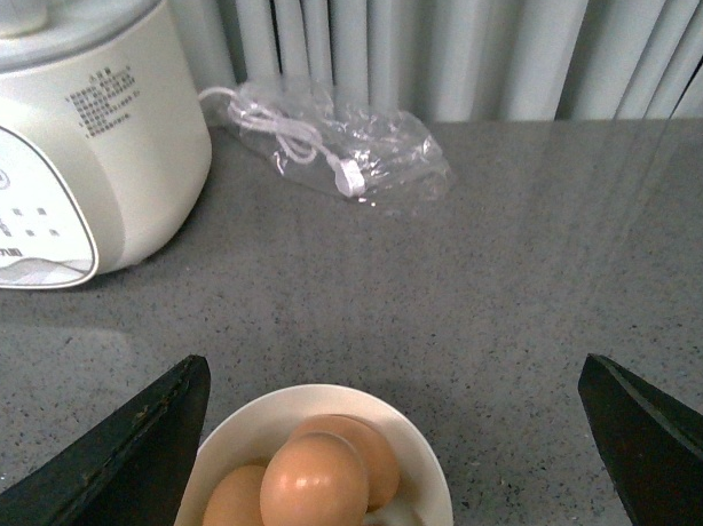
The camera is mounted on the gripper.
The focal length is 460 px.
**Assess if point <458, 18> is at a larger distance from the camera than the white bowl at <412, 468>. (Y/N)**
Y

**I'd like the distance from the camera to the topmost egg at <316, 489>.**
About 16.3cm.

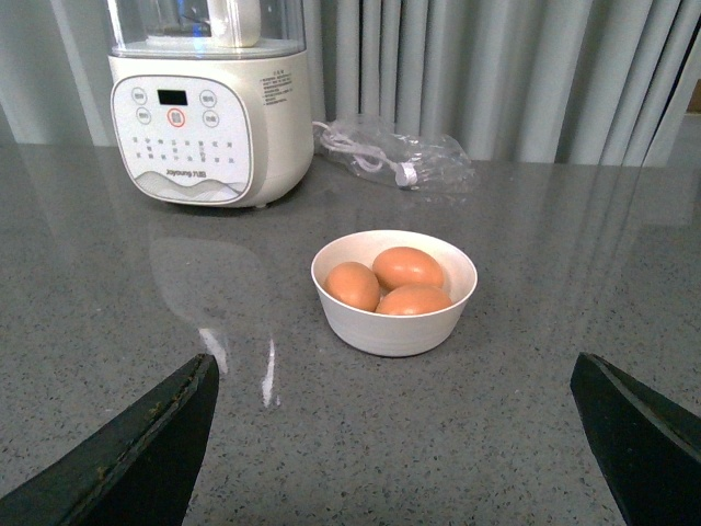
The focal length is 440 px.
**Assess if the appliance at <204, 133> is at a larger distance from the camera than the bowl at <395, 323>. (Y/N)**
Y

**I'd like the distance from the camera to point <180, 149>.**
About 45.2cm.

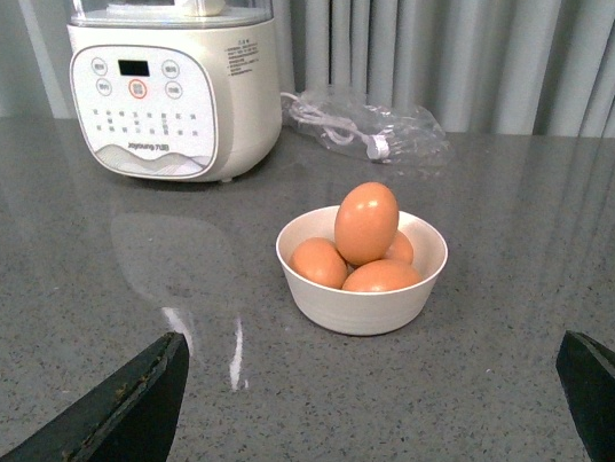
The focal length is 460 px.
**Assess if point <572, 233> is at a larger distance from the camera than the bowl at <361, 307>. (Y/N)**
Y

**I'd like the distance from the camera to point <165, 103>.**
About 45.3cm.

